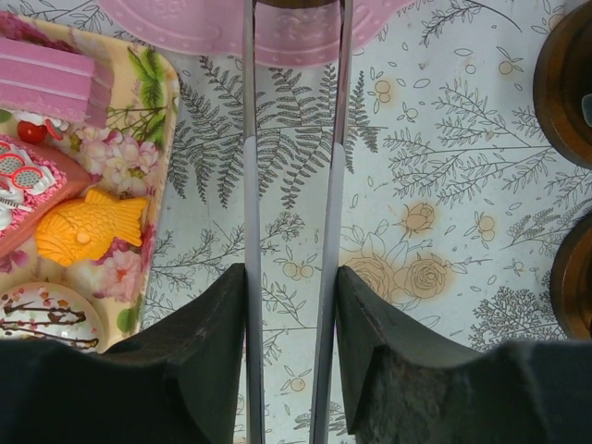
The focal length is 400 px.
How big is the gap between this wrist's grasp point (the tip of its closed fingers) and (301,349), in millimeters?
124

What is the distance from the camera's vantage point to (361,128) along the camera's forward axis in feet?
0.803

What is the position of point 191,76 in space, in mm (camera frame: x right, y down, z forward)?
(-62, -86, 235)

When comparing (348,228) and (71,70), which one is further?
(348,228)

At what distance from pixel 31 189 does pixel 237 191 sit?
0.350 ft

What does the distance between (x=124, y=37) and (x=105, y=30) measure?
0.036ft

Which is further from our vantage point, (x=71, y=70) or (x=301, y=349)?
(x=301, y=349)

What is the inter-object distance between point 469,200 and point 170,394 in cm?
23.9

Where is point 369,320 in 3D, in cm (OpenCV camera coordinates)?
(1.7, 2.2, 9.1)

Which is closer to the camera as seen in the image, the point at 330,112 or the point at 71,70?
the point at 71,70

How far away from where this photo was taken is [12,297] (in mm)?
209

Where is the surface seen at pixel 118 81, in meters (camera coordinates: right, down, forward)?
(-0.102, -0.081, 0.229)

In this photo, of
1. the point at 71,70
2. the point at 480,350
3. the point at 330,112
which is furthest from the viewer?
the point at 480,350

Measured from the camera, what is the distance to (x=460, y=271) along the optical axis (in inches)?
10.18

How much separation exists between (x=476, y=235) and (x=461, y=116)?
76 millimetres

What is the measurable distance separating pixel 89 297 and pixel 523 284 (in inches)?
10.87

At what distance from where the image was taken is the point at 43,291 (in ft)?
0.702

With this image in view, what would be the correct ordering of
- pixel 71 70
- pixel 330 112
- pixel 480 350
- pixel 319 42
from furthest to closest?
pixel 480 350
pixel 330 112
pixel 319 42
pixel 71 70

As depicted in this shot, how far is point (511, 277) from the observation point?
0.261m

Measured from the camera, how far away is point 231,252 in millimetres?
247

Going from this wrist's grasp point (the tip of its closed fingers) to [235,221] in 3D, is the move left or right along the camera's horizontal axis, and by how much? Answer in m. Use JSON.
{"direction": "left", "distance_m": 0.035}

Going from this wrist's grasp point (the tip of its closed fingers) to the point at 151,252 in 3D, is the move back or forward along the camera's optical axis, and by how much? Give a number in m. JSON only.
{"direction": "forward", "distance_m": 0.079}

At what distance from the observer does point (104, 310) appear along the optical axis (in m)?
0.242

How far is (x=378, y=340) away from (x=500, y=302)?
0.222 metres

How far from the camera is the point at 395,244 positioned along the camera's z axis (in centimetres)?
25.4

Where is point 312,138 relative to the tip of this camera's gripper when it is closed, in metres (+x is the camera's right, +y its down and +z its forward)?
(0.012, -0.071, 0.095)

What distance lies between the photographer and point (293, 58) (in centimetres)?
21.8
